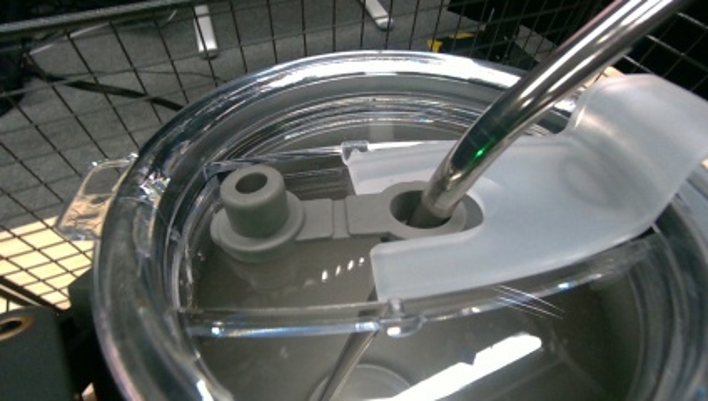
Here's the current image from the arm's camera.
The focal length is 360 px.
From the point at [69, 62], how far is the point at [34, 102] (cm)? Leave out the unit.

24.1

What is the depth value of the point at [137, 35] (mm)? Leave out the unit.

1519

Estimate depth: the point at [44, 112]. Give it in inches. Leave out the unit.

48.0

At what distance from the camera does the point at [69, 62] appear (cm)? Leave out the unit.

138.7

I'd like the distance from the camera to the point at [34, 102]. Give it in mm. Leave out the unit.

1244

